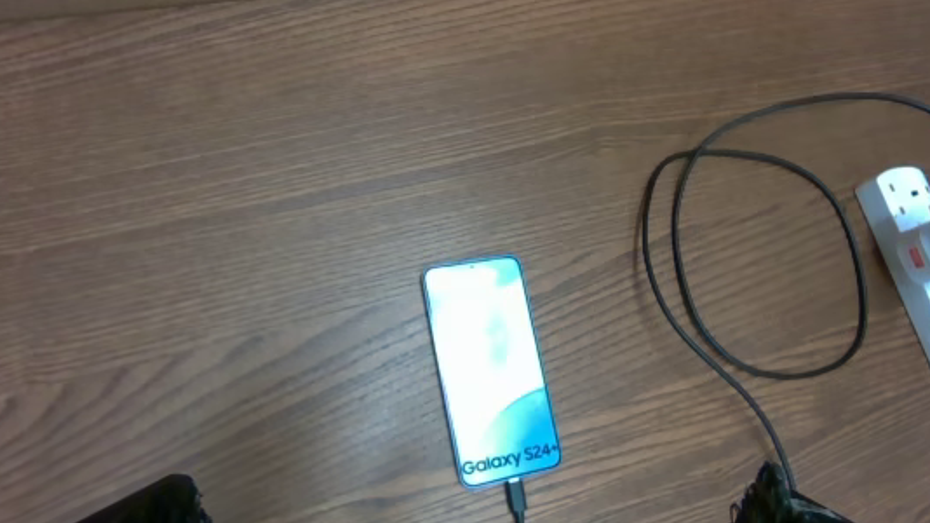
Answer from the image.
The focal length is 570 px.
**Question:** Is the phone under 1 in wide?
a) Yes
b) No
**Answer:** b

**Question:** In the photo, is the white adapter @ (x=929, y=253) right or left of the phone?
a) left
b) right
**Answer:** b

